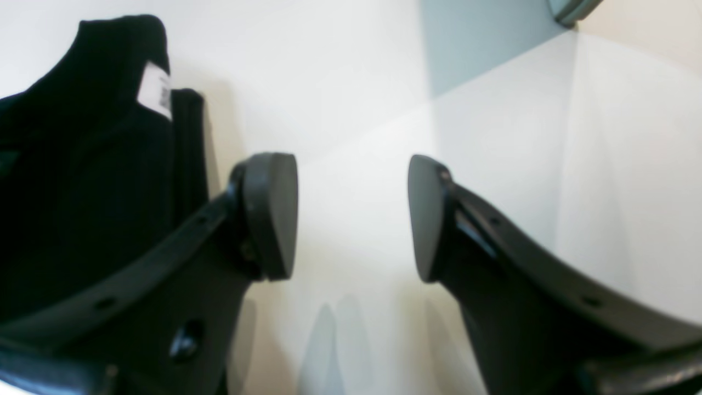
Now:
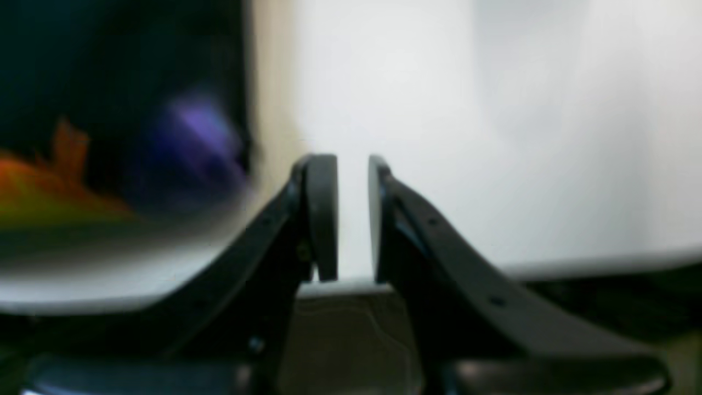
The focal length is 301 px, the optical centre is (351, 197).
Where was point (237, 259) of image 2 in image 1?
on the gripper
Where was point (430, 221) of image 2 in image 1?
on the gripper
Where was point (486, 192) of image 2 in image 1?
out of view
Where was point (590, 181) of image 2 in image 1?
out of view
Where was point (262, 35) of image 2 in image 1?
hidden
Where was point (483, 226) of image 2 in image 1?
out of view
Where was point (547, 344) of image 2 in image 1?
on the gripper
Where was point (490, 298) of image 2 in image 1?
on the gripper
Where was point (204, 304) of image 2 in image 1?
on the gripper
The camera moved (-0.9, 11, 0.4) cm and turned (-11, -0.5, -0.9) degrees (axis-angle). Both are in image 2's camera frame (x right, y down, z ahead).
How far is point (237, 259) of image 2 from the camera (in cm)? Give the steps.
Same point in image 1: it moves with the camera, so can't triangulate
Depth ≈ 6.9 cm
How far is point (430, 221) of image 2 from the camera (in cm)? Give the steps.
Same point in image 1: it moves with the camera, so can't triangulate
Depth ≈ 8.3 cm
